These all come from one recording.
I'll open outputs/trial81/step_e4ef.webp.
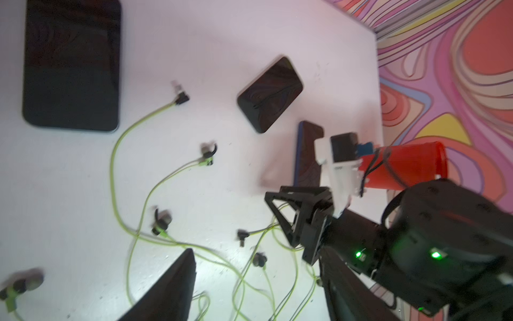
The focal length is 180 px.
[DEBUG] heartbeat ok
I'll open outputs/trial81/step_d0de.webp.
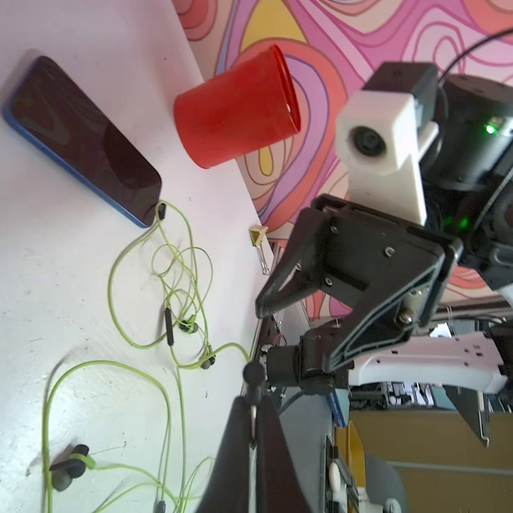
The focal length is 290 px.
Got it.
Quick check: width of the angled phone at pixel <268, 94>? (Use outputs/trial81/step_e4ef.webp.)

0.074 metres

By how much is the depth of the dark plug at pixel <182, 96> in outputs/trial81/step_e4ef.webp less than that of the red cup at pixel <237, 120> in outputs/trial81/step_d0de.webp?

0.131 metres

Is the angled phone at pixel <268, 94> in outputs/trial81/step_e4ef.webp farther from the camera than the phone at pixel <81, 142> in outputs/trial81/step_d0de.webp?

Yes

